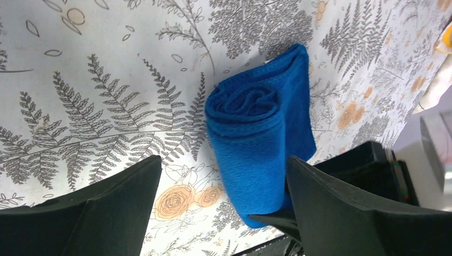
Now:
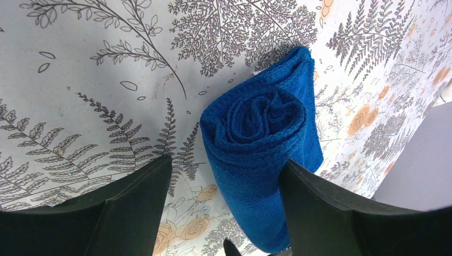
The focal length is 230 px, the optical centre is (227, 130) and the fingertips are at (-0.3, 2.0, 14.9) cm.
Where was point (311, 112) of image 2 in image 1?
[304, 102]
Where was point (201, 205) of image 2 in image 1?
[216, 173]
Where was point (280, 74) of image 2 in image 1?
[281, 64]
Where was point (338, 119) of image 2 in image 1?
[329, 112]
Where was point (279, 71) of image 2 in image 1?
[281, 62]
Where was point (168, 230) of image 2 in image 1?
[189, 193]
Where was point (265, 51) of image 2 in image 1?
[273, 43]
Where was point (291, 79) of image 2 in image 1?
[289, 70]
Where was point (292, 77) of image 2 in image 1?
[290, 68]
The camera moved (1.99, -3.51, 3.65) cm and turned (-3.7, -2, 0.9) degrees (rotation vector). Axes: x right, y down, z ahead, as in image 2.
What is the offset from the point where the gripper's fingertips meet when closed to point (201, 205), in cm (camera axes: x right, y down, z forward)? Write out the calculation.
In image 1: (216, 173)
Lens distortion: small
Corrected for the turn = (216, 173) rotated by (3.7, 2, -0.9) degrees = (225, 158)
Disparity in y = 158 - 205 = -47 px
Pixels from centre = 158 - 130 = 28 px
Depth = (focal length * move down - pixels from centre * move ahead) / disparity = (230 * (-3.51) - 28 * 3.65) / (-47) = (-807.3 - 102.2) / (-47) = -909.5 / (-47) = 19.4 cm
Right of the camera = (x - centre x) * depth / focal length = (201 - 227) * 19.4 / 230 = -2.2 cm
Down from the camera = (y - centre y) * depth / focal length = (205 - 130) * 19.4 / 230 = 6.3 cm
Offset = (right, down, depth) - fingertips = (-2.2, 6.3, 19.4) - (-0.3, 2.0, 14.9) = (-1.9, 4.3, 4.5) cm
Would closing now pinch that exact spot? no
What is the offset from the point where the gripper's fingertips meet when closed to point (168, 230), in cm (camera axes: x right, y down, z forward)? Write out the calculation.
In image 1: (189, 193)
Lens distortion: small
Corrected for the turn = (189, 193) rotated by (3.7, 2, -0.9) degrees = (199, 178)
Disparity in y = 178 - 230 = -52 px
Pixels from centre = 178 - 130 = 48 px
Depth = (focal length * move down - pixels from centre * move ahead) / disparity = (230 * (-3.51) - 48 * 3.65) / (-52) = (-807.3 - 175.2) / (-52) = -982.5 / (-52) = 18.9 cm
Right of the camera = (x - centre x) * depth / focal length = (168 - 227) * 18.9 / 230 = -4.8 cm
Down from the camera = (y - centre y) * depth / focal length = (230 - 130) * 18.9 / 230 = 8.2 cm
Offset = (right, down, depth) - fingertips = (-4.8, 8.2, 18.9) - (-0.3, 2.0, 14.9) = (-4.5, 6.2, 4.0) cm
Would closing now pinch that exact spot? no
